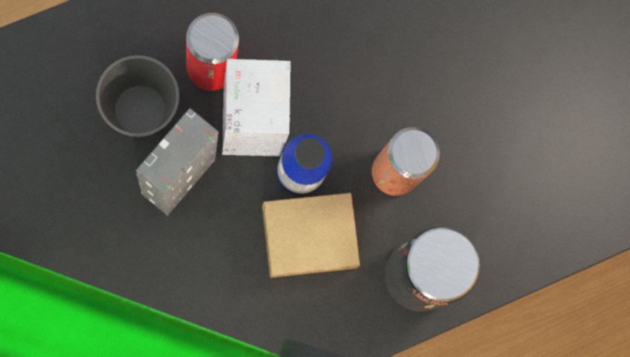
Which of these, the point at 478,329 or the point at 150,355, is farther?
the point at 478,329

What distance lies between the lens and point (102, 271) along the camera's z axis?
4.794ft

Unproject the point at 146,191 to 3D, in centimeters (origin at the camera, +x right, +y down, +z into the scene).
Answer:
(-17.5, 1.4, 141.1)

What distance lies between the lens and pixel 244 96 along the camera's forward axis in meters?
1.362

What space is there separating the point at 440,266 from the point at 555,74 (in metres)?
0.318

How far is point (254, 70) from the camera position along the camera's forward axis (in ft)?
4.484

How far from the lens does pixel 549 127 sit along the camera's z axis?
1530 millimetres

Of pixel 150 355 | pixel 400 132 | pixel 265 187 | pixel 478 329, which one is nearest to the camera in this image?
pixel 150 355

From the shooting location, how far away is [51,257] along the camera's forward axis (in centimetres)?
145.9

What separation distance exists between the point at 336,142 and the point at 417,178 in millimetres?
158

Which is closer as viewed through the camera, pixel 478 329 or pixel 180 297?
pixel 180 297

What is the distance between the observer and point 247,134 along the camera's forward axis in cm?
137.0

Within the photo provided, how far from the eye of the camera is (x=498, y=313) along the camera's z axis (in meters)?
2.328

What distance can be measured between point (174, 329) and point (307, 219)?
50.1 centimetres

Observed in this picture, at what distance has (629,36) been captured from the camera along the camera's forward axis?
1555 mm

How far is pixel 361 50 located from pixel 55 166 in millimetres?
362

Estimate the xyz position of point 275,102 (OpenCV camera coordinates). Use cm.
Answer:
(-4.0, -7.6, 136.4)
